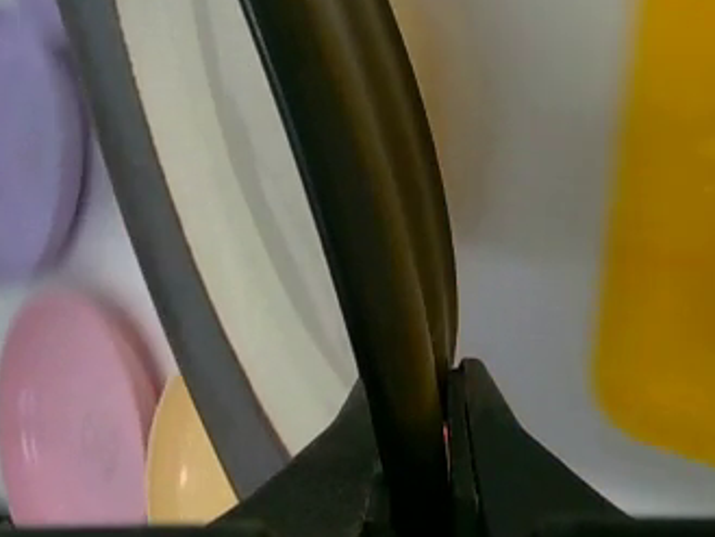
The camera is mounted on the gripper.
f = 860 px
distance camera pixel (253, 518)
a: 8 centimetres
b: 12 centimetres
c: 4 centimetres
d: 6 centimetres
Answer: a: 8 centimetres
what is distance between pixel (31, 51) and pixel (253, 518)
a: 281 centimetres
b: 169 centimetres
c: 102 centimetres
d: 61 centimetres
Answer: d: 61 centimetres
How far into the scene is pixel (366, 361), counting from the camera?
a: 10 centimetres
b: 6 centimetres
c: 18 centimetres
Answer: a: 10 centimetres
Let me know the depth of pixel (3, 275).
a: 66 centimetres
b: 25 centimetres
c: 40 centimetres
Answer: a: 66 centimetres
Pixel (31, 51) — depth?
a: 14 centimetres
b: 6 centimetres
c: 63 centimetres
d: 29 centimetres
Answer: c: 63 centimetres
Pixel (470, 366) from pixel (3, 275), distance?
a: 129 centimetres
b: 88 centimetres
c: 40 centimetres
d: 59 centimetres
Answer: d: 59 centimetres
Is pixel (51, 140) more distant from the camera than 20 centimetres?
a: No
b: Yes
Answer: b: Yes
